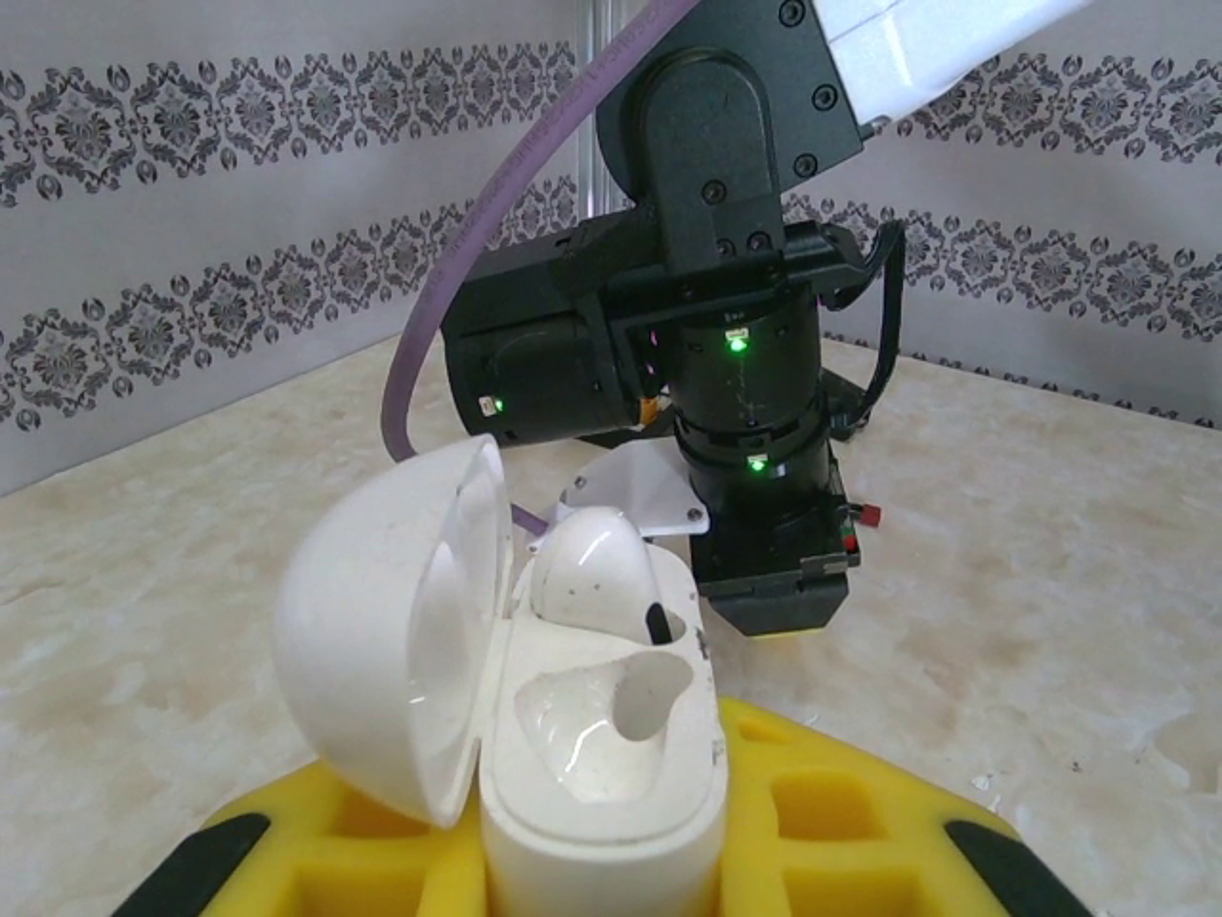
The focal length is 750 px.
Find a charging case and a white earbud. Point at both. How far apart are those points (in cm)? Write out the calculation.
Charging case: pixel (426, 677), depth ≈ 5.7 cm
White earbud: pixel (592, 581), depth ≈ 7.7 cm
Difference across the image ≈ 1.3 cm
Depth difference = 7.7 − 5.7 = 2.0 cm
Straight-line distance = √(difference across the image² + depth difference²) = √(1.3² + 2.0²) = 2.4 cm
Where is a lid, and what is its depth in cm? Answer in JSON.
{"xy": [396, 583], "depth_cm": 5.8}
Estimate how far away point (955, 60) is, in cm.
19.4
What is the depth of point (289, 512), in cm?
46.4
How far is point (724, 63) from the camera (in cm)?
18.5
